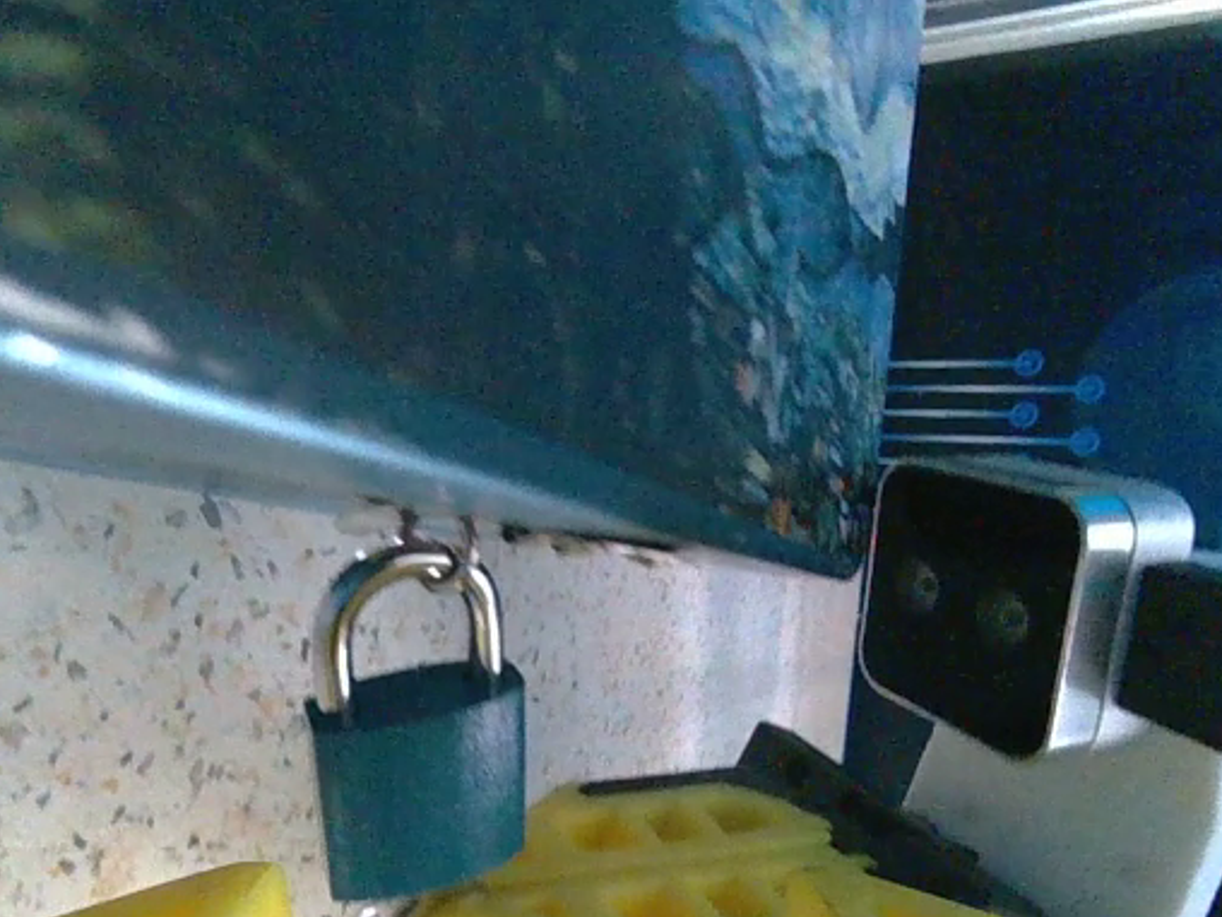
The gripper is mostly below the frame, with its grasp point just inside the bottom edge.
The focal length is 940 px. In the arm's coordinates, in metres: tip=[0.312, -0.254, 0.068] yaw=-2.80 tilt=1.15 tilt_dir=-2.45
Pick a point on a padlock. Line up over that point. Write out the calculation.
Padlock: at (419, 776)
Where the gripper would land: (336, 864)
Error right in the image: about 0.006 m
Error up in the image: about 0.010 m
Image right, in the arm's axes = (cos(yaw), sin(yaw)) = (cos(-2.80), sin(-2.80)) = (-0.942, -0.335)
Image up, in the arm's axes = (-sin(yaw), cos(yaw)) = (0.335, -0.942)
Move = error right * image right + error up * image up = 0.006 * (-0.942, -0.335) + 0.010 * (0.335, -0.942) = (-0.002, -0.011) m
Target = tip + move = (0.312, -0.254) + (-0.002, -0.011) = (0.310, -0.265) m
Distance to move = sqrt((-0.002)^2 + (-0.011)^2) = 0.011 m
Already lined up (within 0.02 m)? 0.011 < 0.02, so yes
